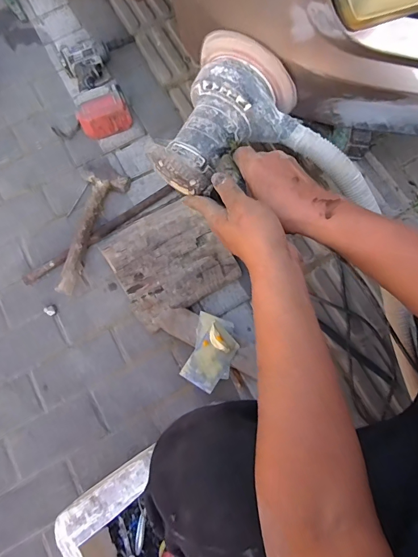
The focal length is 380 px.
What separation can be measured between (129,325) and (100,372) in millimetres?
118

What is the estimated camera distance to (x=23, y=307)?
0.870m

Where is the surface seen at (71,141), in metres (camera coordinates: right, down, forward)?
(-0.352, -0.350, 0.972)

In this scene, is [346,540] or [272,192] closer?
[346,540]

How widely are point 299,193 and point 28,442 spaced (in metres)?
0.755

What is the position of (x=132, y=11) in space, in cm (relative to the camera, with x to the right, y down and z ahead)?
(-21.7, -75.7, 107.5)

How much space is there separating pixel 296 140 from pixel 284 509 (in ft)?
1.370

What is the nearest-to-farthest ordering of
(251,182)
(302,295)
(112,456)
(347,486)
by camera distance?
(347,486)
(302,295)
(251,182)
(112,456)

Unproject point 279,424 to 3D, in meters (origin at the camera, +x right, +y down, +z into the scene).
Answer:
(0.059, 0.124, 0.322)

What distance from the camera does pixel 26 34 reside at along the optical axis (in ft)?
3.466

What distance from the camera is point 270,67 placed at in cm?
46.6

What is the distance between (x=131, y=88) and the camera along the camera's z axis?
1.004 m

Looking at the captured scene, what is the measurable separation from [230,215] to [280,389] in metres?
0.191

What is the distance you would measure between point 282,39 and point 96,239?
1.951ft

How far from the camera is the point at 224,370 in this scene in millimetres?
766

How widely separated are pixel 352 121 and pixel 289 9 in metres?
0.178

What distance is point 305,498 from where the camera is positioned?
0.943 ft

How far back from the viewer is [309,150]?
0.499m

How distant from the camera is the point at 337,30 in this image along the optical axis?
0.413 m

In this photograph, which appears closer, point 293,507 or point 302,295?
point 293,507

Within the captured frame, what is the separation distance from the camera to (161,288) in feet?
2.630

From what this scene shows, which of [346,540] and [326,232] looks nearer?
[346,540]

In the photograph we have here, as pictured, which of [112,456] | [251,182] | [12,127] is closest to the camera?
[251,182]
